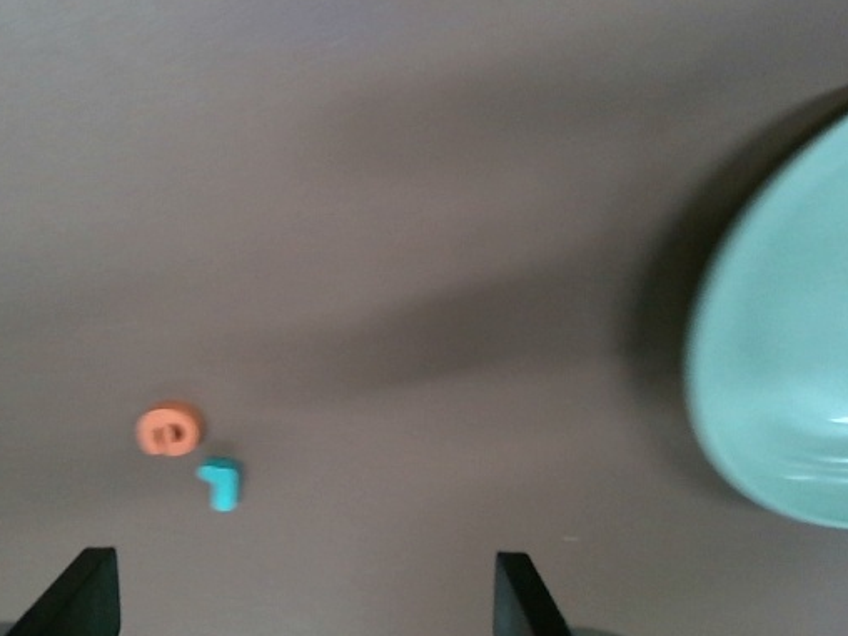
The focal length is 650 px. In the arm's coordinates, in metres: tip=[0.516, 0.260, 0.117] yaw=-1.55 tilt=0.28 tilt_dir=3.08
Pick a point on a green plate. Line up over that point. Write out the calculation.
Green plate: pixel (800, 363)
Spot straight below the gripper: (332, 357)
Offset right in the image ≈ 0.198 m
Offset up in the image ≈ 0.000 m
Image right, in the arm's axes = (cos(yaw), sin(yaw)) = (cos(-1.55), sin(-1.55)) = (0.021, -1.000)
Image up, in the arm's axes = (-sin(yaw), cos(yaw)) = (1.000, 0.021)
Move = offset right × image right + offset up × image up = 0.198 × (0.021, -1.000) + 0.000 × (1.000, 0.021) = (0.004, -0.198) m
Goal = tip + move = (0.516, 0.260) + (0.004, -0.198) = (0.520, 0.062) m
Distance to move = √(0.004² + (-0.198)²) = 0.198 m
Lined up before moving (within 0.02 m)? 0.198 ≥ 0.02, so no
